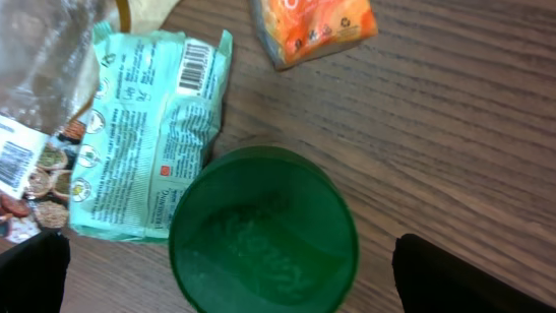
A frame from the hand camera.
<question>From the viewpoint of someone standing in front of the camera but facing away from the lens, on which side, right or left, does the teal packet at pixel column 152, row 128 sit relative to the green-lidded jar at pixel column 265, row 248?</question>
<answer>left</answer>
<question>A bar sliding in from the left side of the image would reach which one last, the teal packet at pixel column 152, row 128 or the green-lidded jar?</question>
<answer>the green-lidded jar</answer>
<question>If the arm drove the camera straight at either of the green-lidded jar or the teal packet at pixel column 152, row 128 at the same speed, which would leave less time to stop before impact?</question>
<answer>the green-lidded jar</answer>
